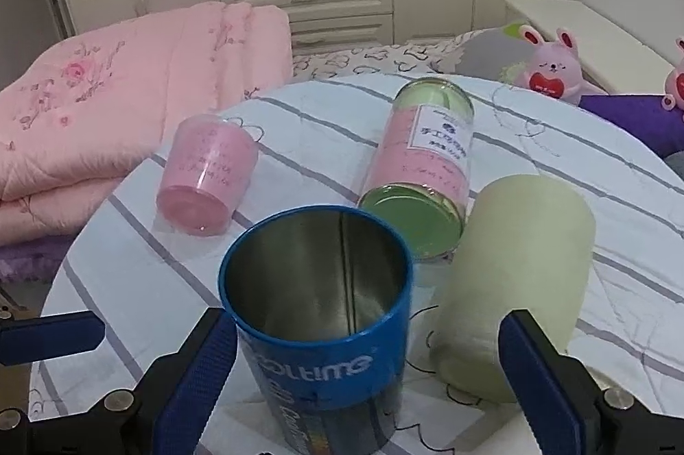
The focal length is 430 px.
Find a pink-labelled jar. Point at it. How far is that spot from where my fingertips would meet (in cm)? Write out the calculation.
Where the fingertips would meet: pixel (369, 324), depth ≈ 12.9 cm
Pink-labelled jar: pixel (429, 169), depth ≈ 24.6 cm
Ahead = object depth − fingertip depth = 24.6 − 12.9 = 11.7 cm
Right of the fingertips ≈ 3.6 cm
Down from the fingertips ≈ -5.9 cm
Distance = √(ahead² + right² + down²) = √(11.7² + 3.6² + (-5.9)²) = 13.6 cm
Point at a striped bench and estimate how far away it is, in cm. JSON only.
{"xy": [634, 286], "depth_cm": 24.4}
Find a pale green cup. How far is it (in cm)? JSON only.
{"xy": [518, 279], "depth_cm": 18.5}
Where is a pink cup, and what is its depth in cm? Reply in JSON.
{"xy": [206, 176], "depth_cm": 27.2}
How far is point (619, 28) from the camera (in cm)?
131.3
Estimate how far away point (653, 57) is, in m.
1.13
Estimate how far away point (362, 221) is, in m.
0.16
